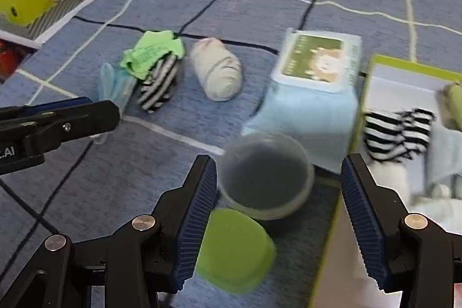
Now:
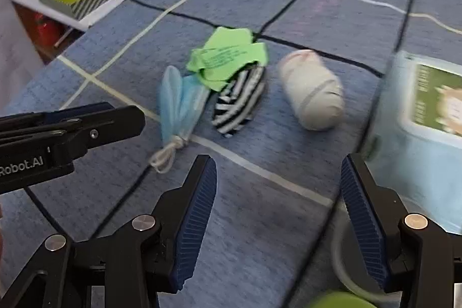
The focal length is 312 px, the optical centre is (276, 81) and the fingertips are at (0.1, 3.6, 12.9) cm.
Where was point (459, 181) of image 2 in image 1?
[330, 120]
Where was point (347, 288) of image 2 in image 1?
[229, 206]
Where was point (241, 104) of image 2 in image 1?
[157, 84]
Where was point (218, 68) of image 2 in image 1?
[145, 62]
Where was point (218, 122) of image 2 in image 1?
[141, 101]
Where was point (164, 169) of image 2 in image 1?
[100, 141]
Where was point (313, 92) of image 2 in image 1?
[212, 68]
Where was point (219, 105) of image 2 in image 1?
[142, 88]
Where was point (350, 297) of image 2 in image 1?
[227, 211]
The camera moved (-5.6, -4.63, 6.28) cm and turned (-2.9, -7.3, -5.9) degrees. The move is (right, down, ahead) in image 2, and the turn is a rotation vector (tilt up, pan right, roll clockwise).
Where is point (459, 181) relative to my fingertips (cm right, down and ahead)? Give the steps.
In image 1: (330, 120)
Lens distortion: too large to triangulate
Depth by eye ≈ 18.6 cm
Right of the camera ≈ 13.0 cm
Down from the camera ≈ 7.1 cm
Offset = (right, down, depth) - fingertips = (13.0, 7.1, 18.6) - (0.1, 3.6, 12.9) = (12.9, 3.5, 5.7) cm
Is that point where the fingertips would close? no
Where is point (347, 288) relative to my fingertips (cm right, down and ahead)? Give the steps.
In image 1: (229, 206)
Lens distortion: too large to triangulate
Depth by eye ≈ 16.2 cm
Right of the camera ≈ 4.5 cm
Down from the camera ≈ 13.1 cm
Offset = (right, down, depth) - fingertips = (4.5, 13.1, 16.2) - (0.1, 3.6, 12.9) = (4.4, 9.5, 3.3) cm
Is that point where the fingertips would close? no
